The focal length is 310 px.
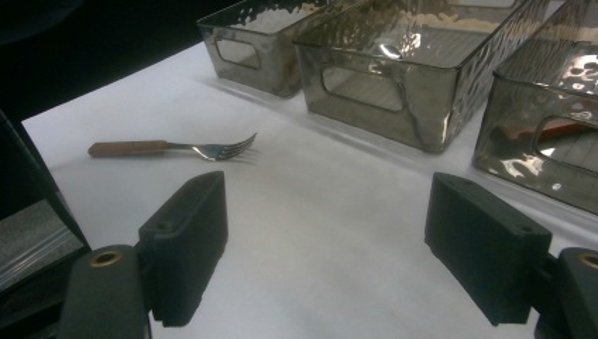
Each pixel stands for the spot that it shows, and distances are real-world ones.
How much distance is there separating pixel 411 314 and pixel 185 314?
0.140 meters

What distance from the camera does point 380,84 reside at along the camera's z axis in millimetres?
259

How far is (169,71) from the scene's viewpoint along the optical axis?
48.8 centimetres

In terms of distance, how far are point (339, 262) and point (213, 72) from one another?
0.359 m

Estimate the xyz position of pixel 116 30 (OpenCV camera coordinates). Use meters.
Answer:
(-0.591, -0.456, 0.989)

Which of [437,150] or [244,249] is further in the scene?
[437,150]

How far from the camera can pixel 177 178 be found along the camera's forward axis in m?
0.290

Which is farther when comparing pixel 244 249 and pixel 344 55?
pixel 344 55

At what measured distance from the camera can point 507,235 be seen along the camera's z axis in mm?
70

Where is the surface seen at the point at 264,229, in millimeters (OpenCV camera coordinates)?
(-25, 44, 229)

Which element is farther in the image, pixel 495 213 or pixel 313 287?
pixel 313 287

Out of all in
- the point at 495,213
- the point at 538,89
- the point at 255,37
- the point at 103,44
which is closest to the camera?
the point at 495,213

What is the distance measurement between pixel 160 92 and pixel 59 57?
0.826m

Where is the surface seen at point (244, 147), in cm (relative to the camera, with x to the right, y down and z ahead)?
(-5.3, -2.3, 30.7)

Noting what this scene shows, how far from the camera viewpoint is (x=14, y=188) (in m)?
1.262

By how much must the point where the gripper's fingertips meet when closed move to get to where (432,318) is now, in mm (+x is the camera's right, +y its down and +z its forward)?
(64, 72, 53)

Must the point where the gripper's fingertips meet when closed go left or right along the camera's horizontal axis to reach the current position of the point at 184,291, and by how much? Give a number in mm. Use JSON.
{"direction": "left", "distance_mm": 35}

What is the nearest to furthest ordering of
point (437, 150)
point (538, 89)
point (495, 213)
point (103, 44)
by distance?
point (495, 213)
point (538, 89)
point (437, 150)
point (103, 44)

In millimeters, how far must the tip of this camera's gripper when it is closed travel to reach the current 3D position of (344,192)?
133

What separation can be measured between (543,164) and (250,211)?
0.203 metres

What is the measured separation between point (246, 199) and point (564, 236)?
0.217 metres

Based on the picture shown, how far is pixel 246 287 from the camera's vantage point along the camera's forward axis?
7.79 inches

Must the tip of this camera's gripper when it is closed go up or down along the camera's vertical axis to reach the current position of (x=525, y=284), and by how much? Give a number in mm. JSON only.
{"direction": "down", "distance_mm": 18}

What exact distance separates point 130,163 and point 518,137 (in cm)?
34.2

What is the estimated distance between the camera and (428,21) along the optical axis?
0.442m

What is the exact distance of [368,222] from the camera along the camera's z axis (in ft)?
0.714

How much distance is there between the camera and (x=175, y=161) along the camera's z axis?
1.019 feet
